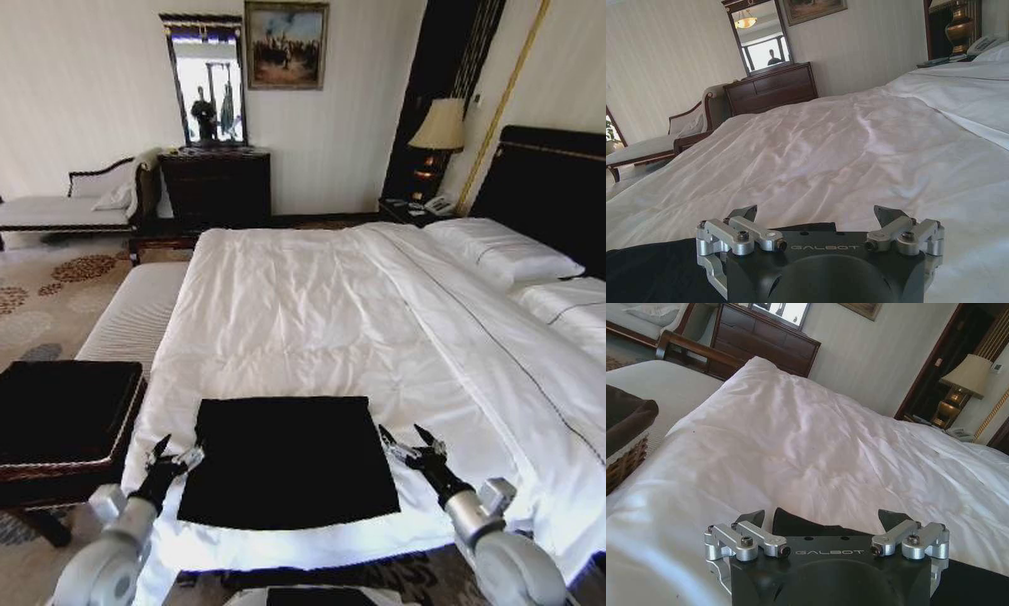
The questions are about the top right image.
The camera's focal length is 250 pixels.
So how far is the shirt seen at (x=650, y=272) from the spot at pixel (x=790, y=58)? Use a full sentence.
The real-world distance between the shirt seen at (x=650, y=272) and the spot at pixel (x=790, y=58) is approximately 3.39 metres.
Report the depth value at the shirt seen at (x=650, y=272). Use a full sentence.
The estimated depth of the shirt seen at (x=650, y=272) from the camera is 0.38 metres.
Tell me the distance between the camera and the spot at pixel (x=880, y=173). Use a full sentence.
The camera sees the spot at pixel (x=880, y=173) at a depth of 0.53 metres.
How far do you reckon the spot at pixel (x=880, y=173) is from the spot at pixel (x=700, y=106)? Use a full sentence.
The estimated distance from the spot at pixel (x=700, y=106) to the spot at pixel (x=880, y=173) is 3.63 metres.
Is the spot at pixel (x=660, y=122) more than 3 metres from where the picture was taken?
Yes
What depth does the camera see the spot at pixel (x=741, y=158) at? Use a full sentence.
The z-distance from the camera to the spot at pixel (x=741, y=158) is 0.86 metres.
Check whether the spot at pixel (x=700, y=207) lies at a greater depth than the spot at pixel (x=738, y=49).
No
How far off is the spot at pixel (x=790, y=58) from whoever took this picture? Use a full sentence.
Relative to the camera, the spot at pixel (x=790, y=58) sits at a depth of 3.41 metres.
